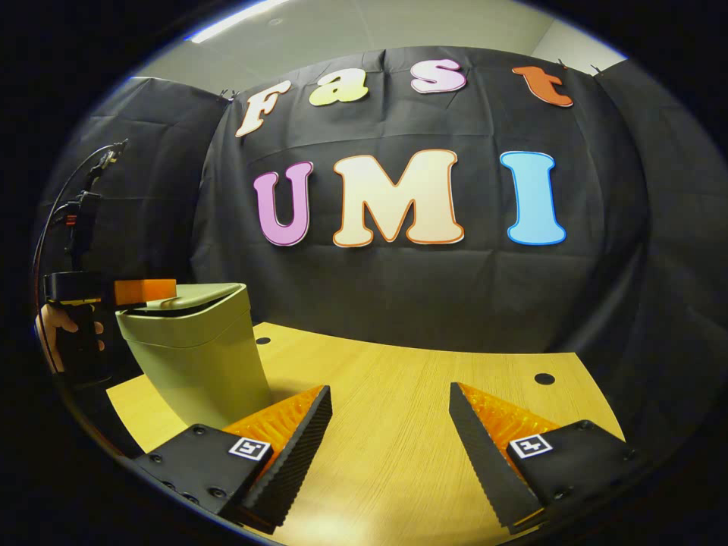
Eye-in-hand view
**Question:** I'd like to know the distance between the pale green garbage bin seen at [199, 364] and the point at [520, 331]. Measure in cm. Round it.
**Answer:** ~71 centimeters.

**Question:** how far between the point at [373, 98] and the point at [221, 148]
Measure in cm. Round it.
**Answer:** ~75 centimeters.

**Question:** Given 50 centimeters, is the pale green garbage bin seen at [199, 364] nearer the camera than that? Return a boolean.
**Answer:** True

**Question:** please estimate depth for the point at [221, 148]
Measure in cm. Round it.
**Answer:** ~85 centimeters.

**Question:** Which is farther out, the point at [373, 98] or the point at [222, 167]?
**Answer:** The point at [222, 167].

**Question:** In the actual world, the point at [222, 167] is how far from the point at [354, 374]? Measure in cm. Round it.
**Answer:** ~107 centimeters.

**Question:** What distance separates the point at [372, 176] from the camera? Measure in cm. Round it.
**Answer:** ~63 centimeters.

